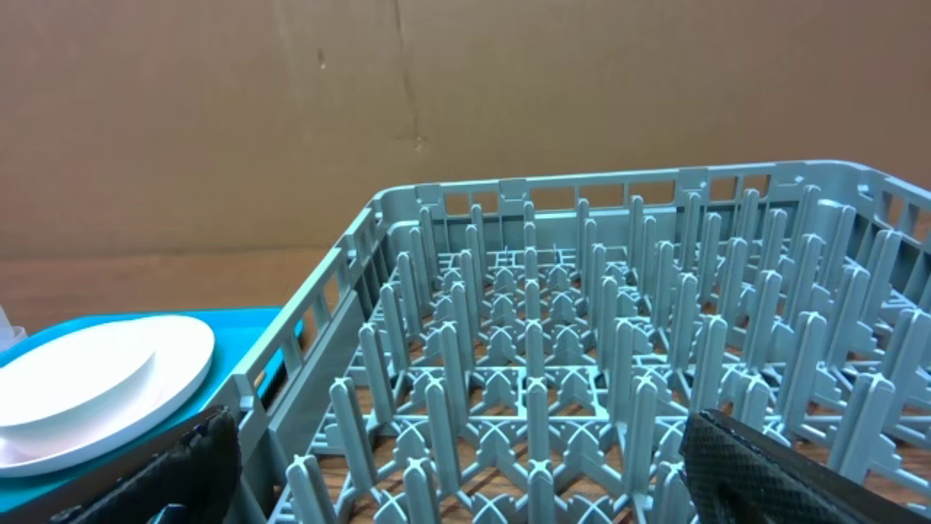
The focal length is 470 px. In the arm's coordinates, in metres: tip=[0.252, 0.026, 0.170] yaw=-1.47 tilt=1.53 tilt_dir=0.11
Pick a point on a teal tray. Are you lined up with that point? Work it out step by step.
Teal tray: pixel (237, 325)
Going straight down, the gripper lands: below the image
Gap right in the image: about -0.248 m
Gap up in the image: about 0.325 m
Image right, in the arm's axes = (cos(yaw), sin(yaw)) = (cos(-1.47), sin(-1.47)) = (0.101, -0.995)
Image up, in the arm's axes = (-sin(yaw), cos(yaw)) = (0.995, 0.101)
Move = gap right * image right + gap up * image up = -0.248 * (0.101, -0.995) + 0.325 * (0.995, 0.101) = (0.298, 0.280) m
Goal = tip + move = (0.252, 0.026) + (0.298, 0.280) = (0.550, 0.306) m
Distance to move = sqrt(0.298^2 + 0.280^2) = 0.409 m
Lined up (within 0.02 m)? 0.409 >= 0.02, so no
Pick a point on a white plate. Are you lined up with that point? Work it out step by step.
White plate: pixel (179, 334)
Going straight down, the gripper lands: below the image
Gap right in the image: about -0.275 m
Gap up in the image: about 0.280 m
Image right, in the arm's axes = (cos(yaw), sin(yaw)) = (cos(-1.47), sin(-1.47)) = (0.101, -0.995)
Image up, in the arm's axes = (-sin(yaw), cos(yaw)) = (0.995, 0.101)
Move = gap right * image right + gap up * image up = -0.275 * (0.101, -0.995) + 0.280 * (0.995, 0.101) = (0.251, 0.302) m
Goal = tip + move = (0.252, 0.026) + (0.251, 0.302) = (0.503, 0.328) m
Distance to move = sqrt(0.251^2 + 0.302^2) = 0.393 m
Lined up (within 0.02 m)? 0.393 >= 0.02, so no
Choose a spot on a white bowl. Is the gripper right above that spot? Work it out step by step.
White bowl: pixel (79, 377)
Going straight down, the gripper lands: below the image
Gap right in the image: about -0.301 m
Gap up in the image: about 0.200 m
Image right, in the arm's axes = (cos(yaw), sin(yaw)) = (cos(-1.47), sin(-1.47)) = (0.101, -0.995)
Image up, in the arm's axes = (-sin(yaw), cos(yaw)) = (0.995, 0.101)
Move = gap right * image right + gap up * image up = -0.301 * (0.101, -0.995) + 0.200 * (0.995, 0.101) = (0.169, 0.320) m
Goal = tip + move = (0.252, 0.026) + (0.169, 0.320) = (0.421, 0.346) m
Distance to move = sqrt(0.169^2 + 0.320^2) = 0.362 m
Lined up (within 0.02 m)? 0.362 >= 0.02, so no
